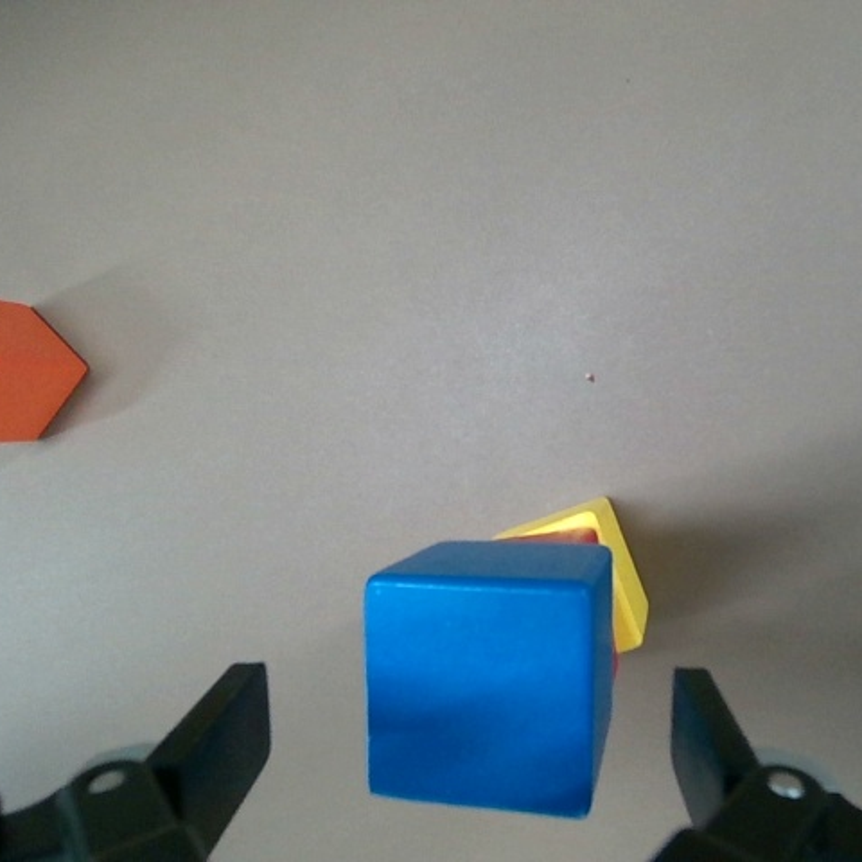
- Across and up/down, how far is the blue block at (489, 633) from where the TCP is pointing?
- Approximately 0.1 inches right and 0.9 inches up.
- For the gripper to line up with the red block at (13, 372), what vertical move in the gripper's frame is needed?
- Should be 2.8 inches up.
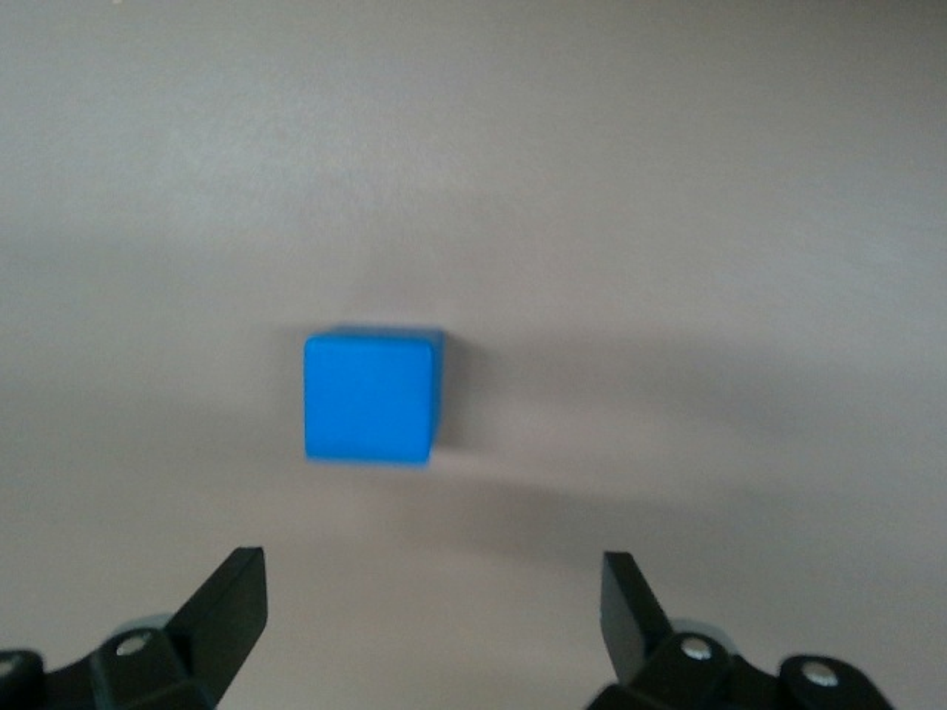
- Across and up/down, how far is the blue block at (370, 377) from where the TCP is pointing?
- Approximately 1.2 inches left and 1.8 inches up.
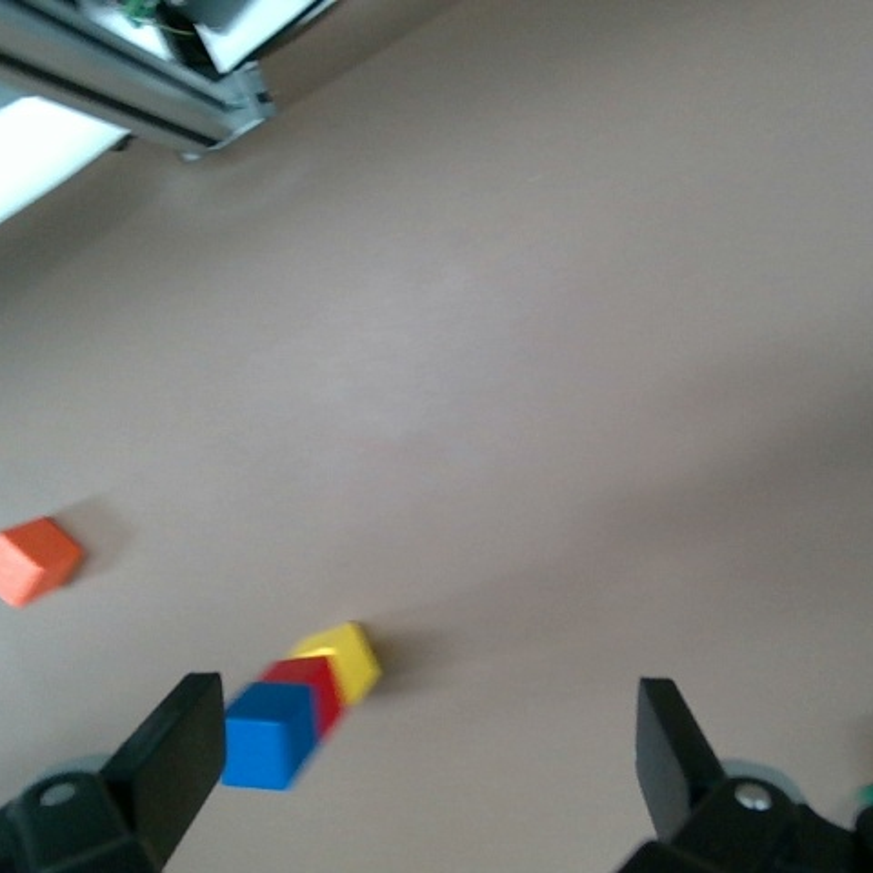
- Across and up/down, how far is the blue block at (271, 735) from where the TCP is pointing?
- Approximately 4.6 inches left and 6.0 inches down.
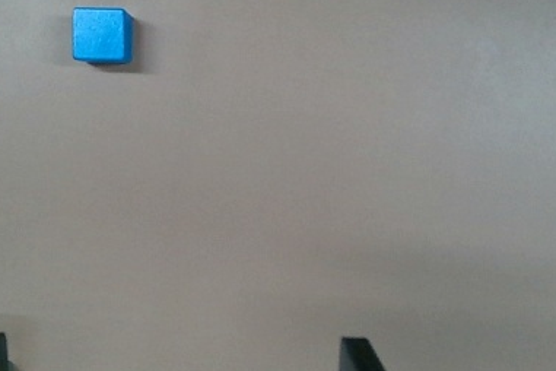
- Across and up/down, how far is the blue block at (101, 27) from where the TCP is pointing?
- Approximately 3.7 inches left and 5.0 inches up.
